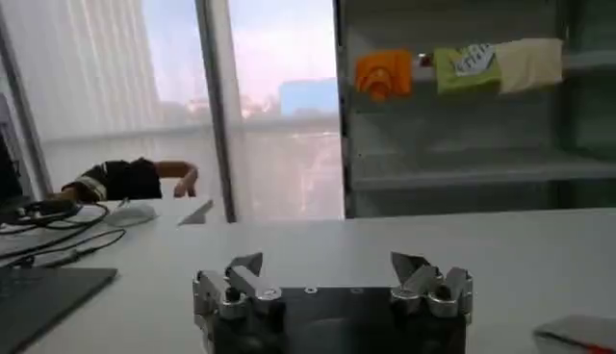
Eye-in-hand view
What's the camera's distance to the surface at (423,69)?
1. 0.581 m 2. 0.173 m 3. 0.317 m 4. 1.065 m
4
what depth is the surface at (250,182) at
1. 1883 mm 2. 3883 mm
1
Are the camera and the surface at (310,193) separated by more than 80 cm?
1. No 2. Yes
2
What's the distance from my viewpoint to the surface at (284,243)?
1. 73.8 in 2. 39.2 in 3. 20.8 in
3
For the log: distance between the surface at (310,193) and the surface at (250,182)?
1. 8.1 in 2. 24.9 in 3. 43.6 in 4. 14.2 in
4
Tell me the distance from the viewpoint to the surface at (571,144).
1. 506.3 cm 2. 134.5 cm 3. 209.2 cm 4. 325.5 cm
2
